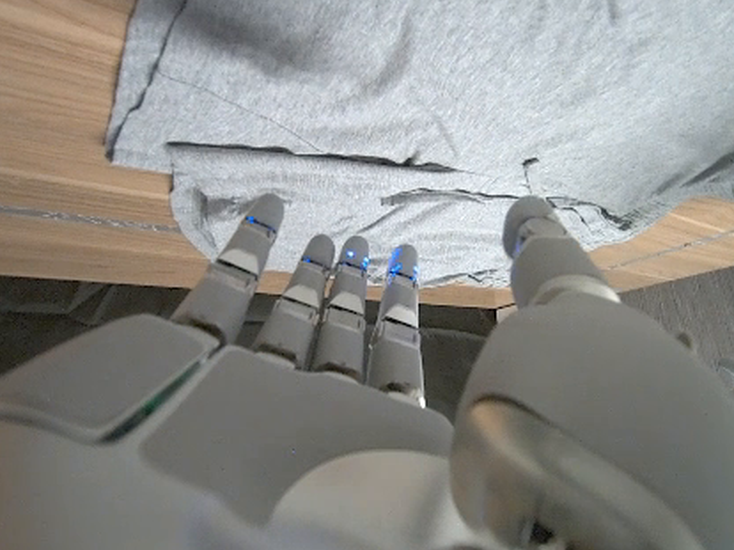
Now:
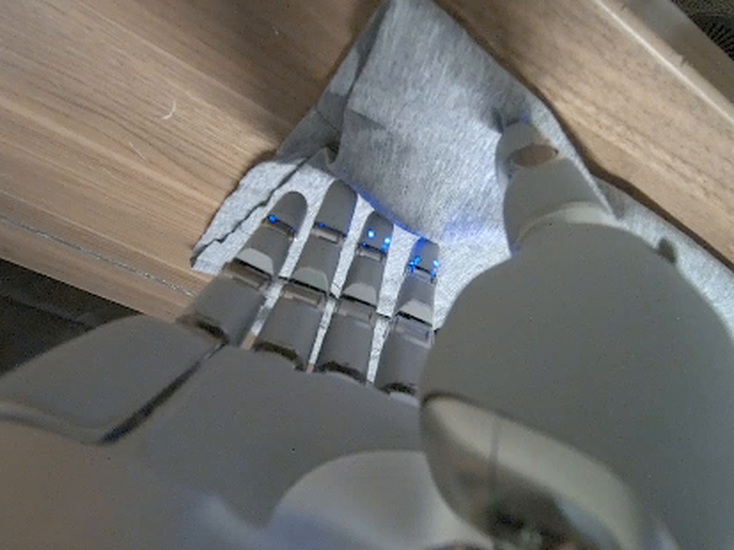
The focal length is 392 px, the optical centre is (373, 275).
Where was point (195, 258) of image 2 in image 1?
[112, 150]
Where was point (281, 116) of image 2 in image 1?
out of view
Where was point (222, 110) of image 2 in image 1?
out of view
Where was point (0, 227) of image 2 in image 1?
out of view
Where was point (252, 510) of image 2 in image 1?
on the gripper
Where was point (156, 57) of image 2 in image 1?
out of view
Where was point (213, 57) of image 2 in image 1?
out of view
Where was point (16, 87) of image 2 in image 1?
out of view
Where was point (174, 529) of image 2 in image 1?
on the gripper
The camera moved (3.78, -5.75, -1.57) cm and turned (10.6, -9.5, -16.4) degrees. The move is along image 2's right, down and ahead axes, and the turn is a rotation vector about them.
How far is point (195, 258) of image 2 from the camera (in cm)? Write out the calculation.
Same point in image 1: (112, 150)
Lens distortion: small, but non-square pixels can throw off triangulation
Depth: about 33.6 cm
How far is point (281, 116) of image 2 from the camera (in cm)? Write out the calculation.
Same point in image 1: out of view, so can't triangulate
Depth: about 17.9 cm
